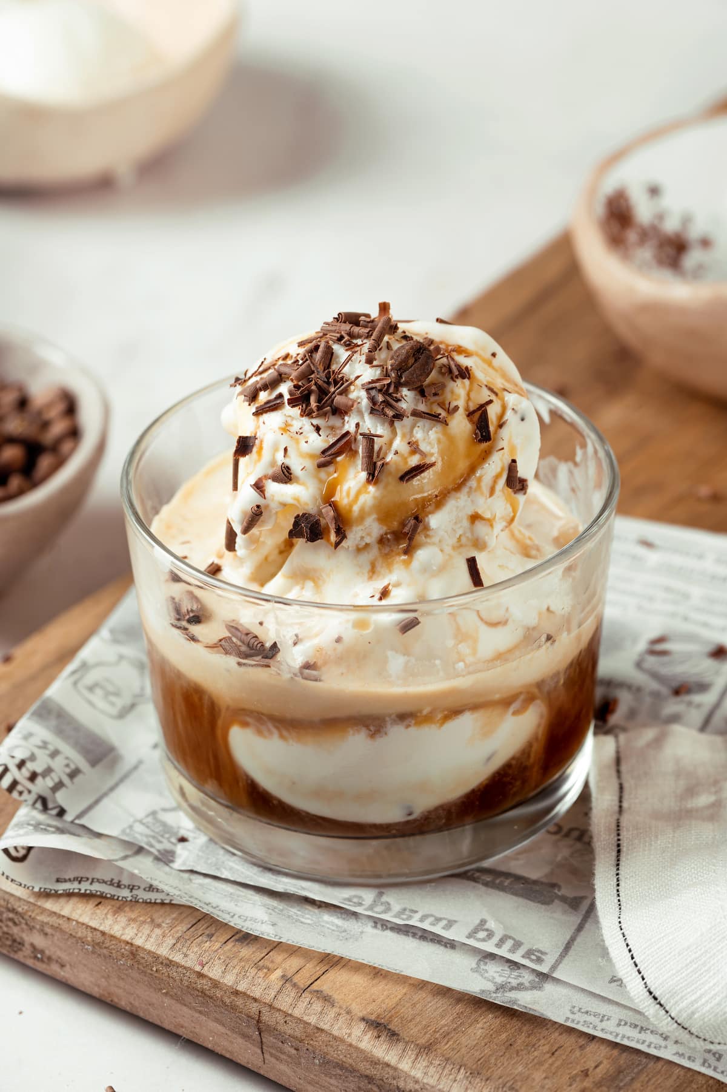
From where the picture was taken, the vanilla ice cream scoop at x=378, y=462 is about 37.7 centimetres away.
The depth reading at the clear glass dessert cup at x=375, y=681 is 37.6 centimetres.
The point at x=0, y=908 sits 41.5 centimetres from the camera.
